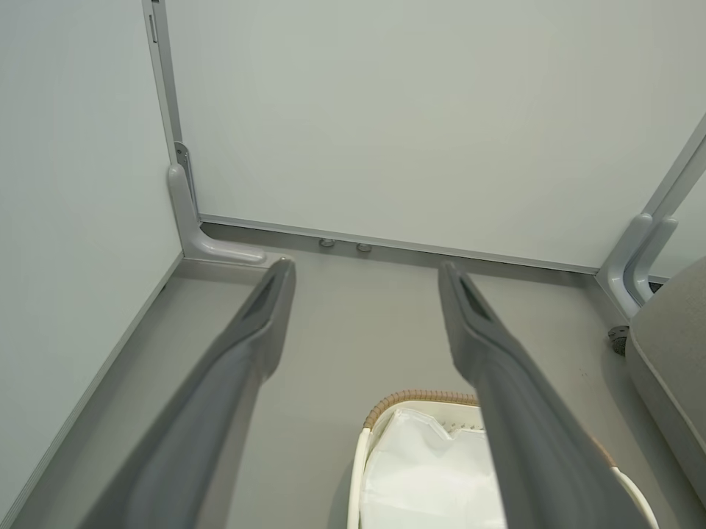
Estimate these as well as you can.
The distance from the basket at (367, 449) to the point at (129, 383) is 40.0 cm.
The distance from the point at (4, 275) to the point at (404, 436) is 44.8 cm.
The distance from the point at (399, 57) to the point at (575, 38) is 28.2 cm.
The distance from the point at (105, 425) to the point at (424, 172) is 67.0 cm.
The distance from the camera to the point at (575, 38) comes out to 54.1 cm.
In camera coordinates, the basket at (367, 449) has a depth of 38.7 cm.
